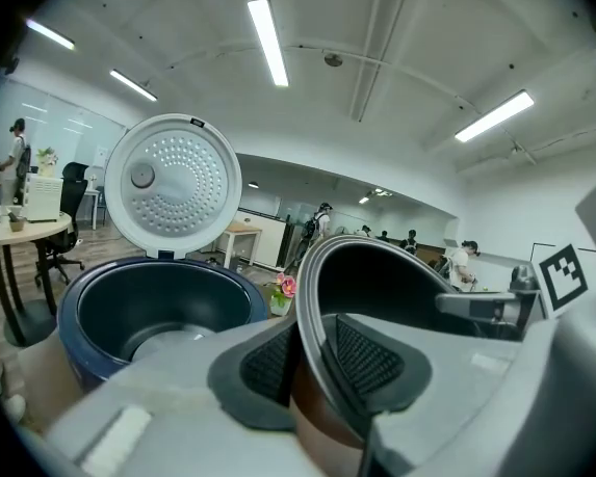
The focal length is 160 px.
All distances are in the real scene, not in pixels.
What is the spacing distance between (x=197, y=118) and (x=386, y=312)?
1.435 feet

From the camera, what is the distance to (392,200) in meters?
4.665

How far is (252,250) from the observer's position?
9.600 feet

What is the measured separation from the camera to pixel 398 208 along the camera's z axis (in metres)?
4.616

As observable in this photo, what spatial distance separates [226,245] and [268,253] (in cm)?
93.6

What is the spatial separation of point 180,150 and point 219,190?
0.113m

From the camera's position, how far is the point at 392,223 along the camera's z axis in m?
4.703

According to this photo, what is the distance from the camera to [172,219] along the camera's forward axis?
10.34 inches

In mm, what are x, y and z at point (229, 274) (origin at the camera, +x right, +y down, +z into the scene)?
(-126, 66, 274)

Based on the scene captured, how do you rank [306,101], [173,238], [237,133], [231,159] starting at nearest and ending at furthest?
[173,238], [231,159], [306,101], [237,133]

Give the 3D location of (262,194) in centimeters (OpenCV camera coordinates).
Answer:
(-130.5, -158.9, 558.8)

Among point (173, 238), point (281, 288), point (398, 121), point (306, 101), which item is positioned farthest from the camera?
point (306, 101)

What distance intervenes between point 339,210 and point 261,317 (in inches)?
207.42

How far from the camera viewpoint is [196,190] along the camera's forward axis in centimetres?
28.3

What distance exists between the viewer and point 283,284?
0.488 metres

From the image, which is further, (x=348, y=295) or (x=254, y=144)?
(x=254, y=144)

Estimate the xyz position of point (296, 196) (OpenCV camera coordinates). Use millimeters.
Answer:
(-47, -1451, 5364)

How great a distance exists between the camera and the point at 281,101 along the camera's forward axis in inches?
102.78

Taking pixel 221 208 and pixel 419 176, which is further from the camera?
pixel 419 176

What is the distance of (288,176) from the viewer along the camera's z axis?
5327 millimetres

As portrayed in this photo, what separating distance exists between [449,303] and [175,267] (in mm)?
413

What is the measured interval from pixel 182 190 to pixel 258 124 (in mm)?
3442

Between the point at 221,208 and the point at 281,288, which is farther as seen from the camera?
the point at 281,288
